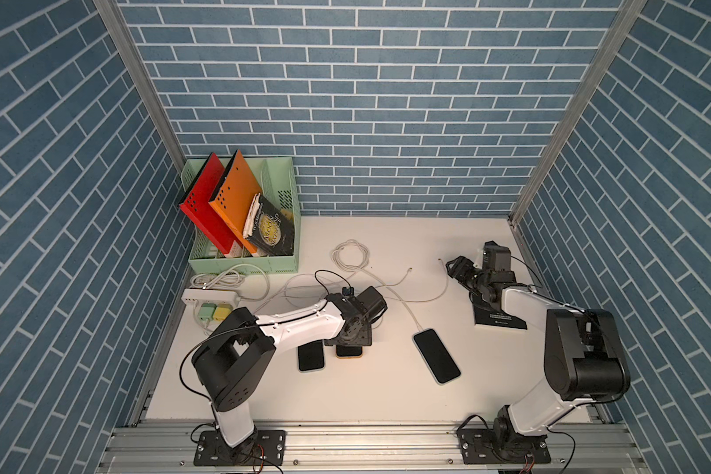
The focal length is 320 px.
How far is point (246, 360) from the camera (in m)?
0.461
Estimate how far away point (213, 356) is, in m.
0.486
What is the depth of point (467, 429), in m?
0.778
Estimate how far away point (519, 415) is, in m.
0.636
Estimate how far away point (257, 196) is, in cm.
96.9
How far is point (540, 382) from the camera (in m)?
0.569
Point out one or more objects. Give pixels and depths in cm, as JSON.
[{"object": "white coiled charging cable", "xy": [349, 255], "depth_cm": 111.8}, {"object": "black phone dark case", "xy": [430, 346], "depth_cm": 90.7}, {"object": "mint green perforated basket", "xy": [274, 178], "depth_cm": 107.4}, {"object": "red folder", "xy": [196, 202], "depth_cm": 87.6}, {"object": "orange folder", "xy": [235, 196], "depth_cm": 94.9}, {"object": "aluminium front rail", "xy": [308, 447], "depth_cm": 76.5}]
